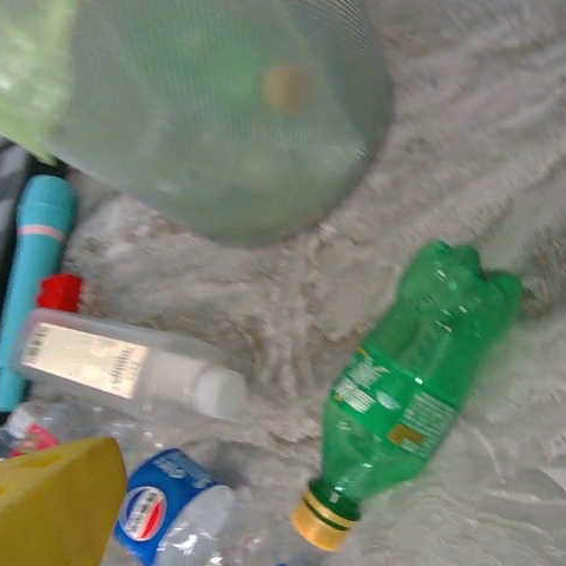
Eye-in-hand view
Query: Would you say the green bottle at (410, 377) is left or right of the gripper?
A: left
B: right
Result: B
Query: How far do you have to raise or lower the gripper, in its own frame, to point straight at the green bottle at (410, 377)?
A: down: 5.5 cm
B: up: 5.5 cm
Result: A
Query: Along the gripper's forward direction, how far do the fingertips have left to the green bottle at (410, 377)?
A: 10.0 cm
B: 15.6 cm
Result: A
